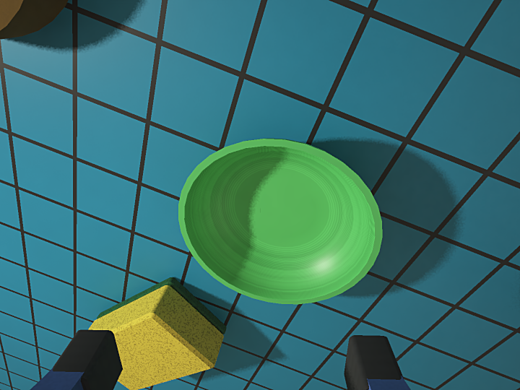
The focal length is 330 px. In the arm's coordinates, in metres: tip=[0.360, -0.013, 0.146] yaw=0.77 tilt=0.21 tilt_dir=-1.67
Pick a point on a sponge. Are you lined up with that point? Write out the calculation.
Sponge: at (162, 334)
Spot straight below the gripper: (277, 189)
Gap right in the picture ≈ -0.064 m
Gap up in the picture ≈ -0.092 m
Picture right, in the arm's axes = (cos(yaw), sin(yaw)) = (cos(0.77), sin(0.77)) = (0.718, 0.696)
Picture up, in the arm's axes = (-sin(yaw), cos(yaw)) = (-0.696, 0.718)
Move = gap right · picture right + gap up · picture up = -0.064 · (0.718, 0.696) + (-0.092) · (-0.696, 0.718) = (0.018, -0.111) m
Goal = tip + move = (0.360, -0.013) + (0.018, -0.111) = (0.378, -0.124) m
Length of the move = √(0.018² + (-0.111)²) = 0.112 m
Lined up (within 0.02 m)? 0.112 ≥ 0.02, so no
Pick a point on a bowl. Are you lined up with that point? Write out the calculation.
Bowl: at (280, 221)
Spot straight below the gripper: (277, 189)
Gap right in the picture ≈ 0.002 m
Gap up in the picture ≈ -0.019 m
Picture right, in the arm's axes = (cos(yaw), sin(yaw)) = (cos(0.77), sin(0.77)) = (0.718, 0.696)
Picture up, in the arm's axes = (-sin(yaw), cos(yaw)) = (-0.696, 0.718)
Move = gap right · picture right + gap up · picture up = 0.002 · (0.718, 0.696) + (-0.019) · (-0.696, 0.718) = (0.015, -0.012) m
Goal = tip + move = (0.360, -0.013) + (0.015, -0.012) = (0.375, -0.025) m
Length of the move = √(0.015² + (-0.012)²) = 0.019 m
Lined up (within 0.02 m)? 0.019 < 0.02, so yes
